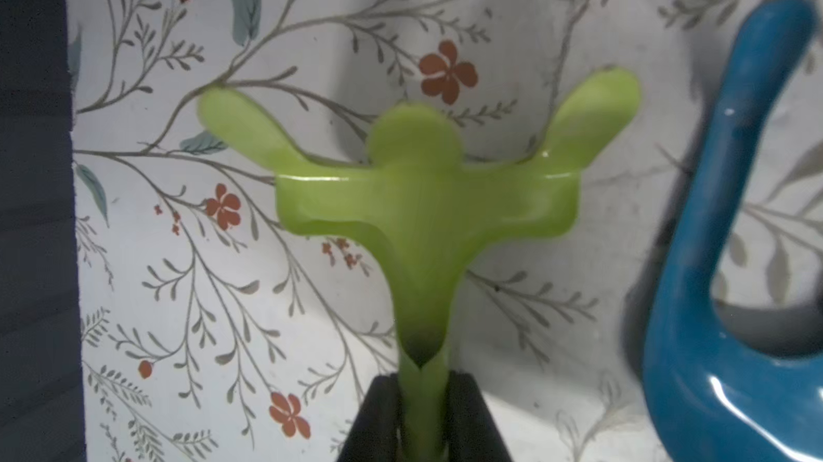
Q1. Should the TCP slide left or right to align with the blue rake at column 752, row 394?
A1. Right.

